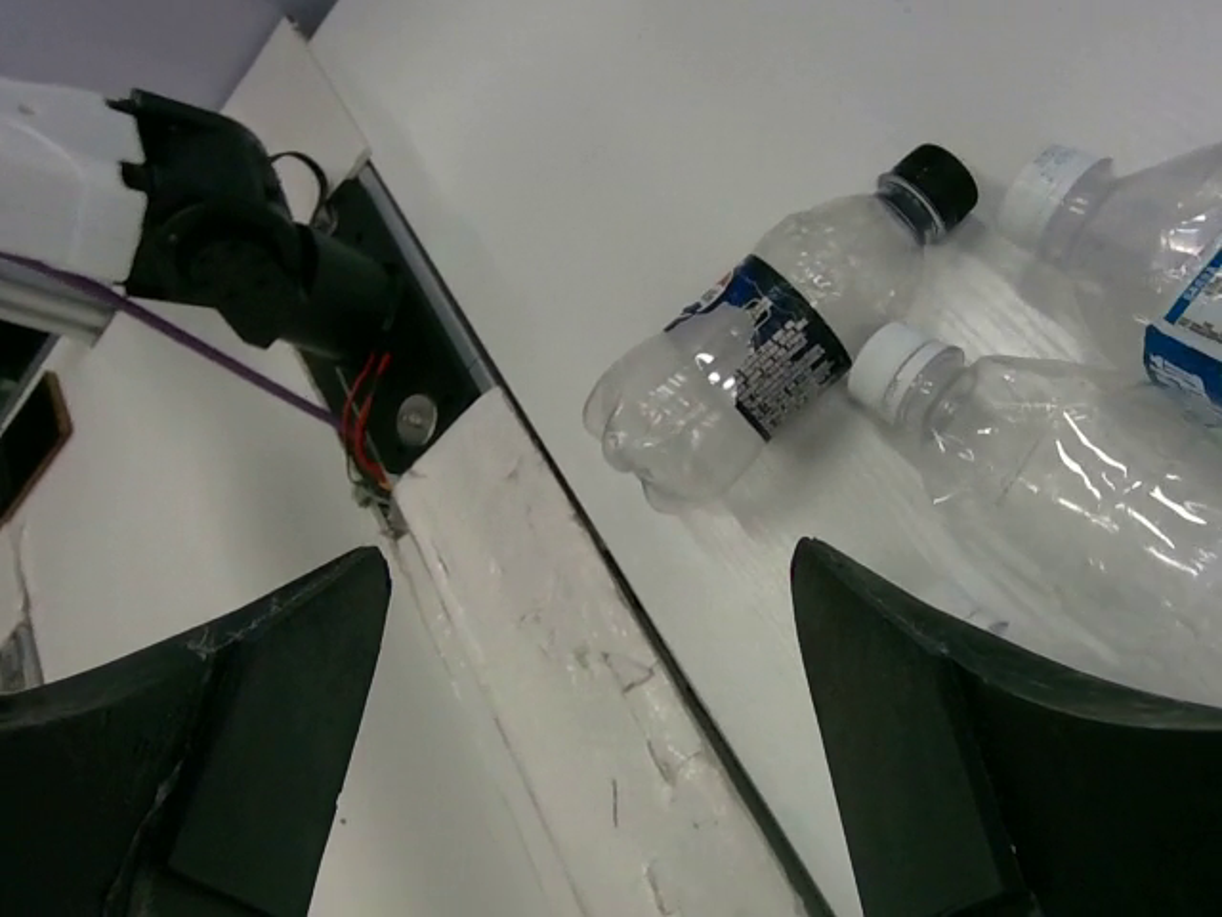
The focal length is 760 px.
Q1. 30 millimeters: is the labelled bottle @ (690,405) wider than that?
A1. Yes

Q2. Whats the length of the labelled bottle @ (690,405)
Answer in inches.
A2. ~6.1 inches

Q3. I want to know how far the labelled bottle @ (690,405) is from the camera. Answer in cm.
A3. ~26.1 centimeters

